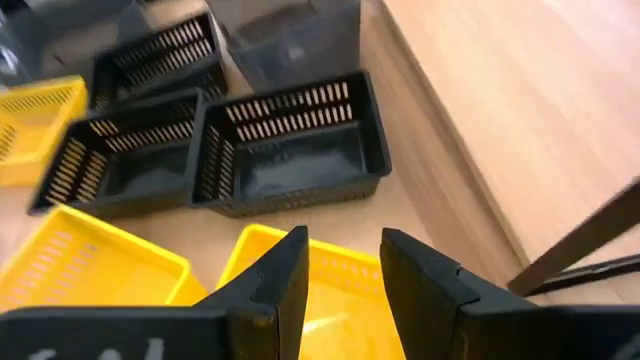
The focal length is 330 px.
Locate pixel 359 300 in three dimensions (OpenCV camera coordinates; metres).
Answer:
(0.030, 0.087, 0.237)

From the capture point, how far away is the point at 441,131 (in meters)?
0.291

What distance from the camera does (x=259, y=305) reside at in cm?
5.7

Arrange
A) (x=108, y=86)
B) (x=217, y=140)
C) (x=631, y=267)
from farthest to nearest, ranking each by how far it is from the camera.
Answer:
(x=108, y=86)
(x=217, y=140)
(x=631, y=267)

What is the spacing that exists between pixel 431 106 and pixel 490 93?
0.064 metres

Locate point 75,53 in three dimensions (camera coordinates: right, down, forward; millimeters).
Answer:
(-388, -204, 511)

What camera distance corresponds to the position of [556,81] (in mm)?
243

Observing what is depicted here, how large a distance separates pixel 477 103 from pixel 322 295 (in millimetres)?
188

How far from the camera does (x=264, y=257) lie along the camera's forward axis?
0.081m

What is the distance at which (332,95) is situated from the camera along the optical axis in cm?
29.5

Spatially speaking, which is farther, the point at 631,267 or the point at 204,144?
the point at 204,144

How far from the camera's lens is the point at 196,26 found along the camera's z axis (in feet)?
1.312

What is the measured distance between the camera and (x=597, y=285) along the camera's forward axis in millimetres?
199

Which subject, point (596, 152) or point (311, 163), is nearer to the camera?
point (596, 152)

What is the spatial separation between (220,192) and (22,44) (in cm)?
48.5

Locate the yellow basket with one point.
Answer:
(342,316)

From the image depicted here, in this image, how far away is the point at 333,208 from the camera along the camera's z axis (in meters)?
0.278

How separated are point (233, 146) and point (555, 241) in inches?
10.91
